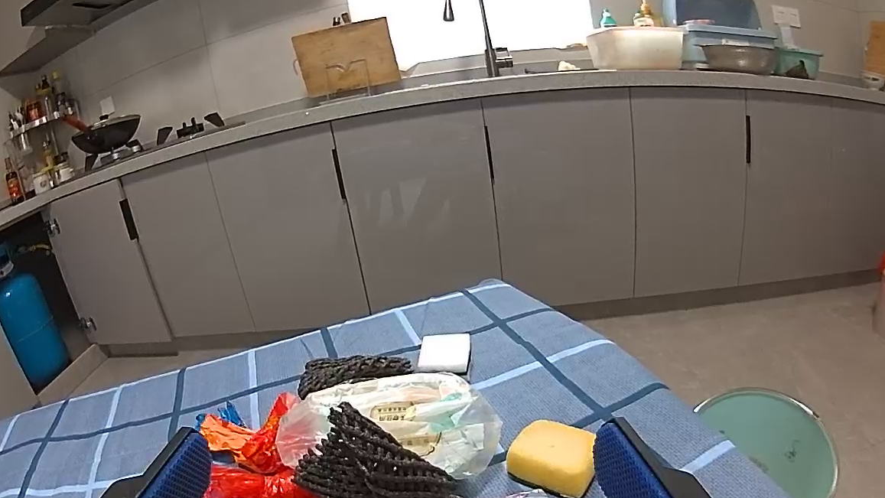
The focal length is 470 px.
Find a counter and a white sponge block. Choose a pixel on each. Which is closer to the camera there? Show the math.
Counter: pixel (556, 84), depth ≈ 113.9 cm
White sponge block: pixel (446, 352), depth ≈ 50.7 cm
Compare the depths: 50.7 < 113.9
Closer to the camera: white sponge block
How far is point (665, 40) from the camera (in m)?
1.052
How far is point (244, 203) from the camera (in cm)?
143.1
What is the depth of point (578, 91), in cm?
114.4
